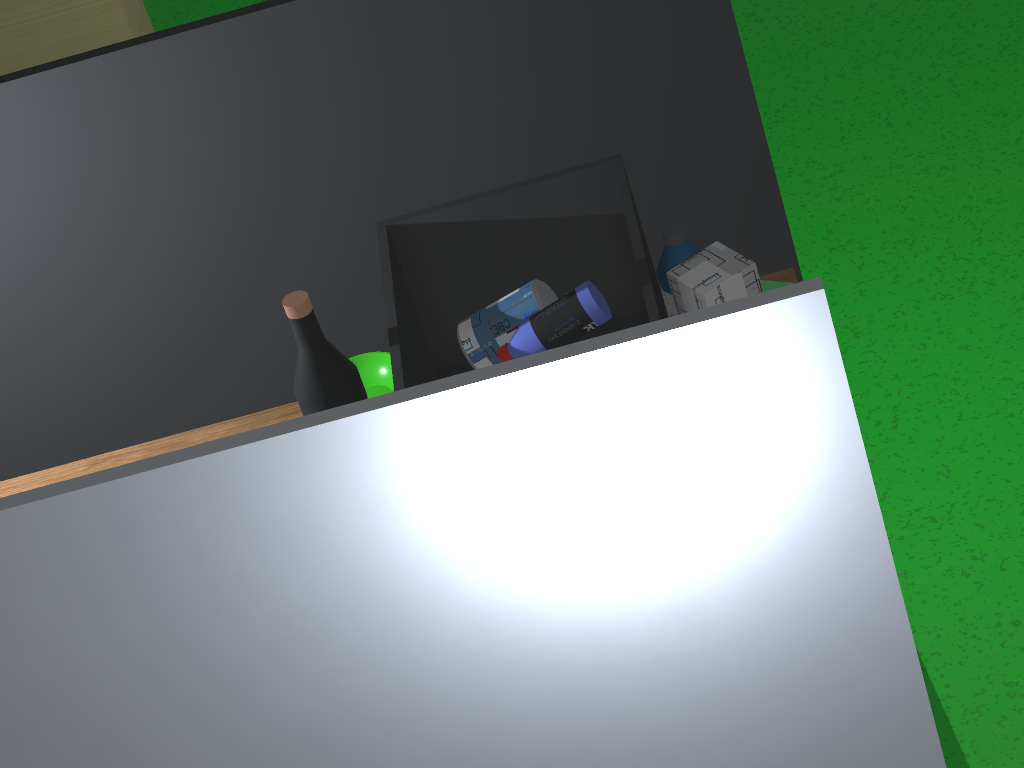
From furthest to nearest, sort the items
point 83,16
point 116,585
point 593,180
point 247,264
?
point 83,16 > point 247,264 > point 593,180 > point 116,585

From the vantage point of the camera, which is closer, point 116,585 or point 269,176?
point 116,585

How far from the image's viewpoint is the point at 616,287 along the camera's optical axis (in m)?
3.75

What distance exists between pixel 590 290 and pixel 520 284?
1.025 feet

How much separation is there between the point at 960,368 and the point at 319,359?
1399 mm

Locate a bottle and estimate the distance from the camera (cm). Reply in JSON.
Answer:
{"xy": [558, 323], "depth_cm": 343.8}

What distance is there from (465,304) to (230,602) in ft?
2.99

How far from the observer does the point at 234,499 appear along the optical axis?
2.85m

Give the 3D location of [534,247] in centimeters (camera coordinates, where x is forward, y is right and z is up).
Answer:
(371.2, 2.7, 16.2)

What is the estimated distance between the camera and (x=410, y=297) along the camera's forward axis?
372.4 cm

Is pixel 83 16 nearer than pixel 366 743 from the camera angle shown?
No

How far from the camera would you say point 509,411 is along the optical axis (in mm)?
2815

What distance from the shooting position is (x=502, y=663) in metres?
2.98

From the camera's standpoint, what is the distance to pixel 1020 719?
395.4 cm

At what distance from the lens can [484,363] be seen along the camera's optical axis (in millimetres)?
3534

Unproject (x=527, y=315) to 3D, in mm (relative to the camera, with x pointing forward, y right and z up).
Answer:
(3506, 17, 77)

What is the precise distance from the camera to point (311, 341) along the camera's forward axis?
346.1cm

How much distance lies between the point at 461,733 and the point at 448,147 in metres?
1.04
